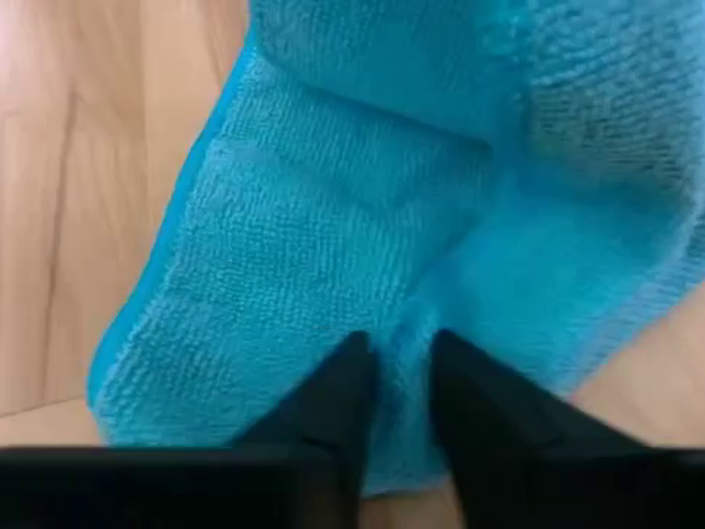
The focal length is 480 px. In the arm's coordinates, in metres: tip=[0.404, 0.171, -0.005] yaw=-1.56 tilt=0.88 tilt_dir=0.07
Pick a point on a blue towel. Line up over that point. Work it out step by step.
Blue towel: pixel (397, 318)
Spot straight below the gripper: (397, 348)
Gap right in the picture ≈ 0.000 m
Gap up in the picture ≈ 0.007 m
Picture right, in the arm's axes = (cos(yaw), sin(yaw)) = (cos(-1.56), sin(-1.56)) = (0.011, -1.000)
Picture up, in the arm's axes = (-sin(yaw), cos(yaw)) = (1.000, 0.011)
Move = gap right × picture right + gap up × picture up = 0.000 × (0.011, -1.000) + 0.007 × (1.000, 0.011) = (0.007, 0.000) m
Goal = tip + move = (0.404, 0.171) + (0.007, 0.000) = (0.411, 0.171) m
Distance to move = √(0.007² + 0.000²) = 0.007 m
Lined up already (within 0.02 m)? 0.007 < 0.02, so yes
